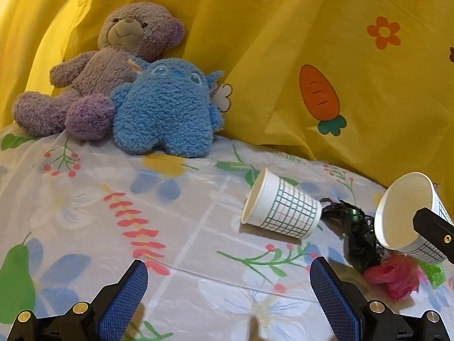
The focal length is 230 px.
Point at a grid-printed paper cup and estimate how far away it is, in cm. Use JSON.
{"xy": [281, 209], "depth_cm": 22.9}
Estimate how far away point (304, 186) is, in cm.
37.7
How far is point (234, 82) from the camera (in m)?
0.361
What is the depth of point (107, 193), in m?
0.239
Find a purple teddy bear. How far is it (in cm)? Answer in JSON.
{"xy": [102, 67], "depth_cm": 34.2}
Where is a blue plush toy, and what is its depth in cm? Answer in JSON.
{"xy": [167, 109], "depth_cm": 31.5}
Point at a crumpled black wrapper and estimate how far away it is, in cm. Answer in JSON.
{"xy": [357, 233], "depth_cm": 25.8}
